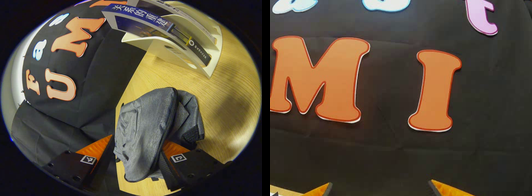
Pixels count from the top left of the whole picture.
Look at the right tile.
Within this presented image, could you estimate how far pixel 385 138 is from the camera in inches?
21.75

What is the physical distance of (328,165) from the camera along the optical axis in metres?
0.536

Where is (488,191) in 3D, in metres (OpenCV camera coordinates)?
(0.398, 0.438, 0.605)

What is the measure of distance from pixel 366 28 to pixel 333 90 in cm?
25.6

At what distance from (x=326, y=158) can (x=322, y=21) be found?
54.7 centimetres

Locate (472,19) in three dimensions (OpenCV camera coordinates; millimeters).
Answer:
(294, -357, 609)

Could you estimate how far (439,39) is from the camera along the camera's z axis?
581mm

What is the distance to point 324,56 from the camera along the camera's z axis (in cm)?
51.7

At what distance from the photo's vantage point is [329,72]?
518 mm

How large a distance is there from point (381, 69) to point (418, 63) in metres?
0.124

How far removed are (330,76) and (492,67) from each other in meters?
0.579

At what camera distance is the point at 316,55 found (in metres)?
0.516

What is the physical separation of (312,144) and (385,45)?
44.7 centimetres

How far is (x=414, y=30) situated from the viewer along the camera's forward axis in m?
0.568

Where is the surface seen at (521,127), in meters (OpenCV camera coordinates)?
(0.524, 0.126, 0.627)

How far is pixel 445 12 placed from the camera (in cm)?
59.1

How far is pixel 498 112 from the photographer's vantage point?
61.1 cm

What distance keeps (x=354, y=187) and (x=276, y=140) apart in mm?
348
